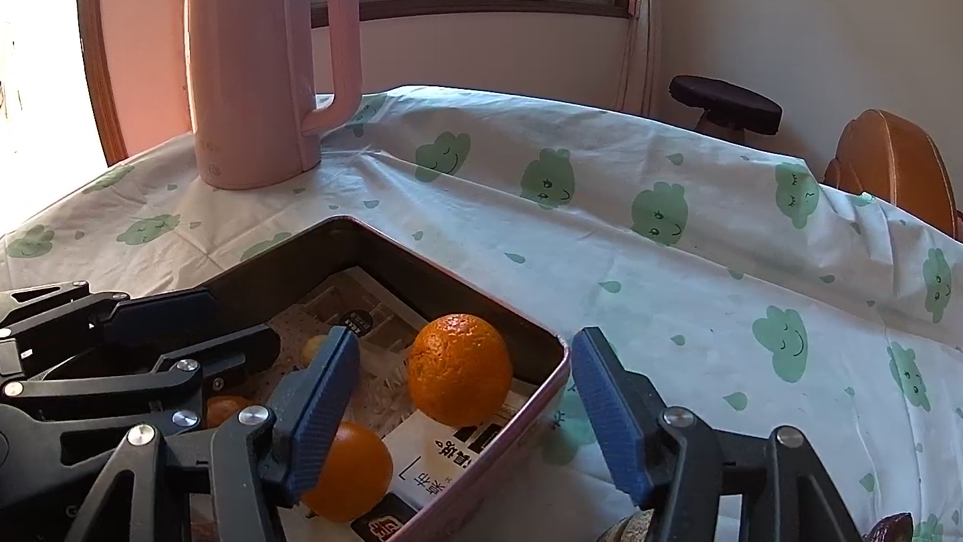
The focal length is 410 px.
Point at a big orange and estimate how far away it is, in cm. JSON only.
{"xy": [459, 368], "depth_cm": 14.7}
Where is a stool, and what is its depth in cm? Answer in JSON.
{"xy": [731, 108], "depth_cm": 150.5}
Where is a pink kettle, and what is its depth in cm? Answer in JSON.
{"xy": [259, 123], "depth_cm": 33.1}
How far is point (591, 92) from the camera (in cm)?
197.2
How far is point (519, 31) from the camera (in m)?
1.50
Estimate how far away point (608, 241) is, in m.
0.28
